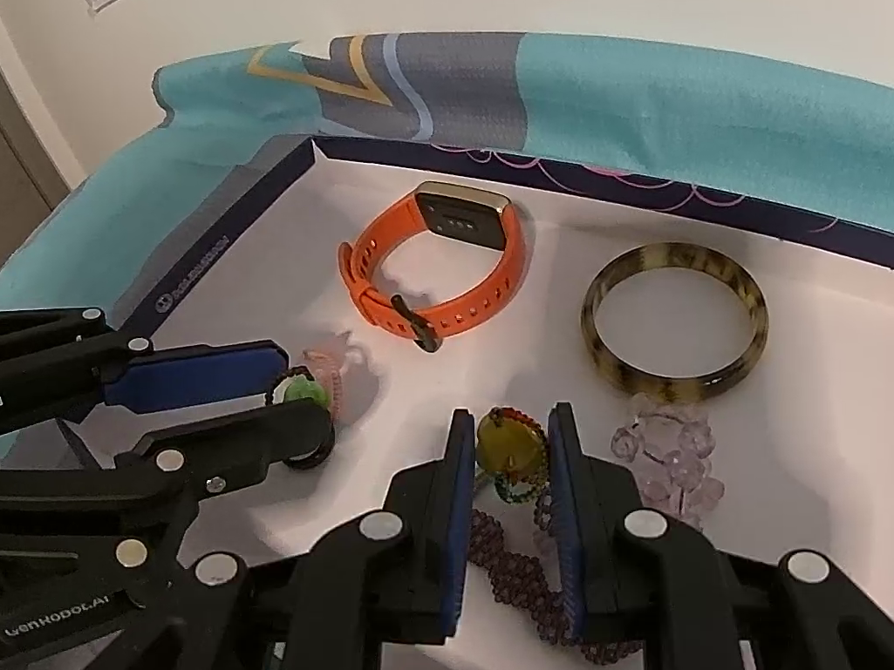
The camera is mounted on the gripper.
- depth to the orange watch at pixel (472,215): 20.1 centimeters
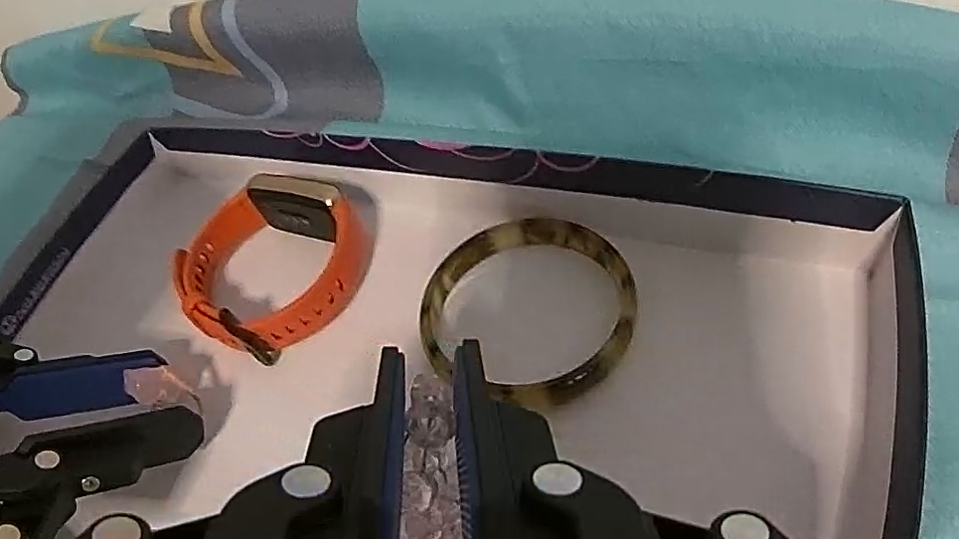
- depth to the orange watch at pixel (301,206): 20.5 centimeters
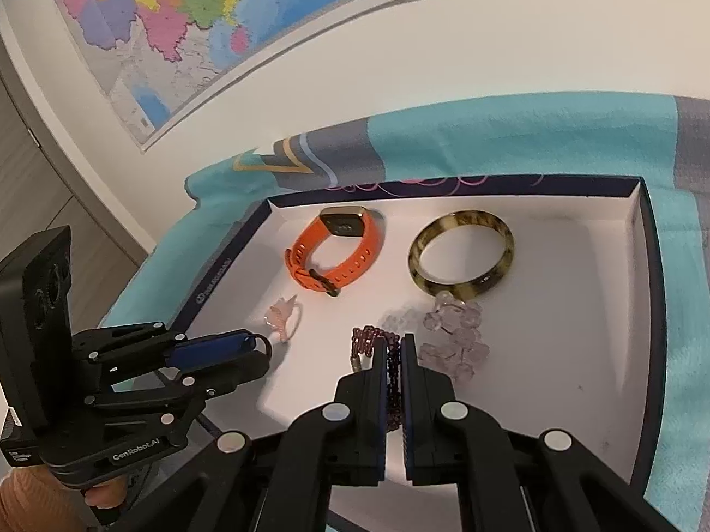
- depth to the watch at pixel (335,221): 23.7 centimeters
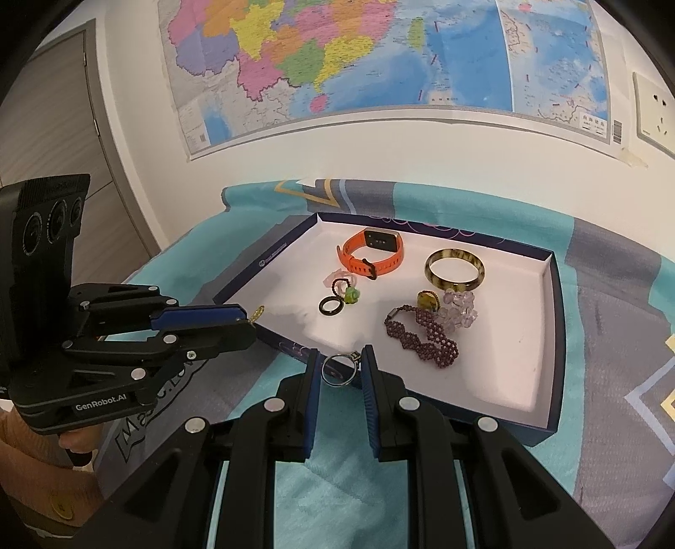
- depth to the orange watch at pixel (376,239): 28.7 centimeters
